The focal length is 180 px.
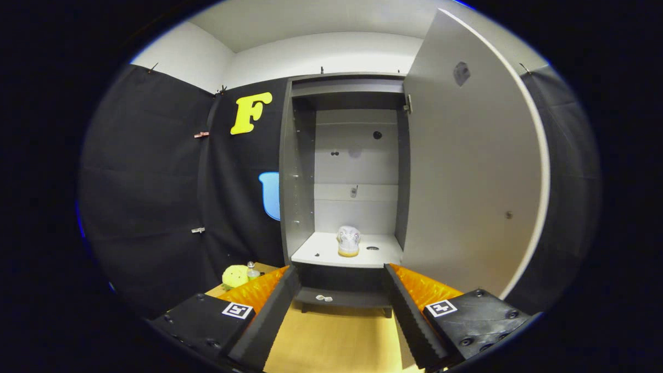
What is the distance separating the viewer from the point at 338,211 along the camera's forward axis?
29.91 inches

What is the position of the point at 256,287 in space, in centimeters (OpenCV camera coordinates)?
(-5.6, 8.2, 10.3)

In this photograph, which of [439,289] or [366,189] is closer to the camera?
[439,289]

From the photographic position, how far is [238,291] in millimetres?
91

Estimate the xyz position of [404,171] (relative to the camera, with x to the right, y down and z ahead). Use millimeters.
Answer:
(247, -61, 574)

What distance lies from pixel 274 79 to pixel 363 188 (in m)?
1.03

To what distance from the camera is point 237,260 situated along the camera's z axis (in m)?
1.03

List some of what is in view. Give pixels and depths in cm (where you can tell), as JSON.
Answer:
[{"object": "swung-out grey door", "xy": [472, 168]}, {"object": "lone grey cabinet", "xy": [345, 168], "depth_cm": 74.9}]

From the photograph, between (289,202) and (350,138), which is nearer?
(289,202)

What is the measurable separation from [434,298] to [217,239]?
1333 millimetres

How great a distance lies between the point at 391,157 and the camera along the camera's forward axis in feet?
2.31

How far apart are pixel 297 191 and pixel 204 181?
2.809ft

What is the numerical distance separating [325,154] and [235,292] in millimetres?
721

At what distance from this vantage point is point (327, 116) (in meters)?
0.76

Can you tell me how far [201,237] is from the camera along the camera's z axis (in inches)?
38.54

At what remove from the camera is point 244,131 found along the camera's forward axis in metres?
1.00

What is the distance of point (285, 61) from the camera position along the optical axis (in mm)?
995

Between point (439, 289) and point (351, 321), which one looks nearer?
point (439, 289)
